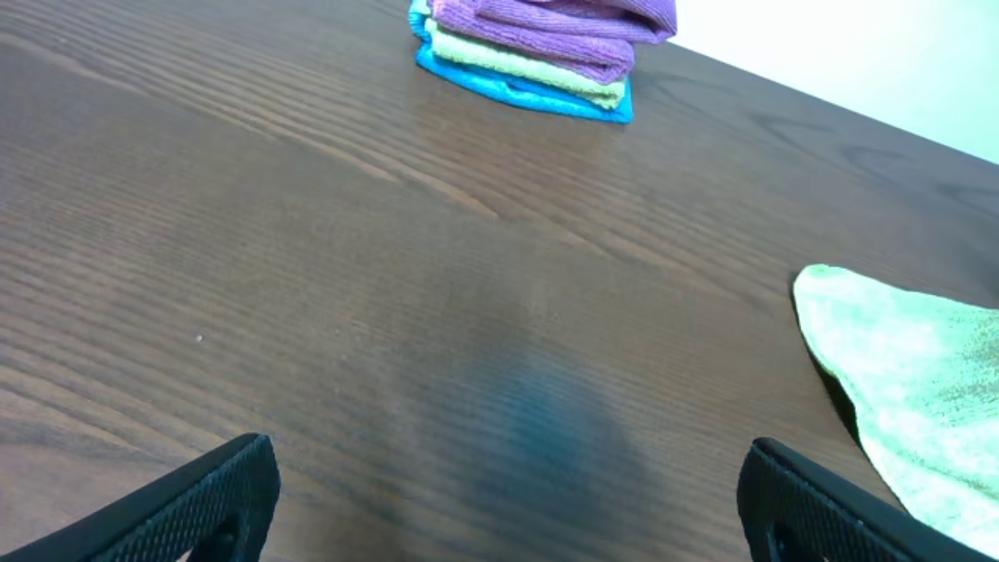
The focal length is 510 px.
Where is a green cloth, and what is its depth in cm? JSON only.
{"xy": [456, 47], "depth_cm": 35.7}
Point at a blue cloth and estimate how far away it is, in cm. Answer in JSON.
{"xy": [515, 91], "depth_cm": 37.8}
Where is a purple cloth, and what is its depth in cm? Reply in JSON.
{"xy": [581, 32], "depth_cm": 35.1}
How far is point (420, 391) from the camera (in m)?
0.225
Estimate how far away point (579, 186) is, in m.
0.345
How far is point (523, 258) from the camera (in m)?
0.290
